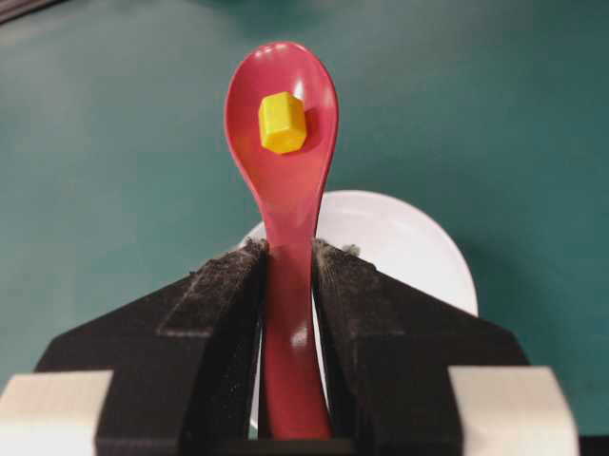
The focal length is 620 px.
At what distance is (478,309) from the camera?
393 millimetres

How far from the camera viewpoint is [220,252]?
45.7 centimetres

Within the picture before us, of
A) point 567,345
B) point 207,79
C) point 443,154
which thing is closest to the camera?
point 567,345

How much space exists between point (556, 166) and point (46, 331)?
386mm

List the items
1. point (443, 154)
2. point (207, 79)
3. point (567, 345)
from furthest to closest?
1. point (207, 79)
2. point (443, 154)
3. point (567, 345)

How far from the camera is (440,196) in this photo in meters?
0.431

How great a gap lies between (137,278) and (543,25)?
0.363m

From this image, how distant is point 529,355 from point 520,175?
0.411 feet

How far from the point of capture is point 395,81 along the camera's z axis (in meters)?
0.481

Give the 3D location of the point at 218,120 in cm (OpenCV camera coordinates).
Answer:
(-6.8, -9.6, 51.0)

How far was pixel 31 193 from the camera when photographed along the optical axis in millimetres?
528

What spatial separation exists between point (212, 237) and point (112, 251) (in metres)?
0.083

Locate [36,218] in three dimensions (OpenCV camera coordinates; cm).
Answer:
(-22.0, -1.6, 51.5)

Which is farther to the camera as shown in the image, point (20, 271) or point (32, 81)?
point (32, 81)

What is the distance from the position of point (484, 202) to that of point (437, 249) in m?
0.074

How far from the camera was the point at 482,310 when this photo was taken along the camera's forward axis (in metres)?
0.391

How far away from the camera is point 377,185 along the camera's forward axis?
0.446m

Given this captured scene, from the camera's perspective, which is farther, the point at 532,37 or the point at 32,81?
the point at 32,81

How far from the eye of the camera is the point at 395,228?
382mm

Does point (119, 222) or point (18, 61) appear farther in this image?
point (18, 61)

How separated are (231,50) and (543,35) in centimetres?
25.5

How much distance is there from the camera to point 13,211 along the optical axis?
525 mm

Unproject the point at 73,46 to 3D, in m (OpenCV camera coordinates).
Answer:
(-0.219, -0.184, 0.595)
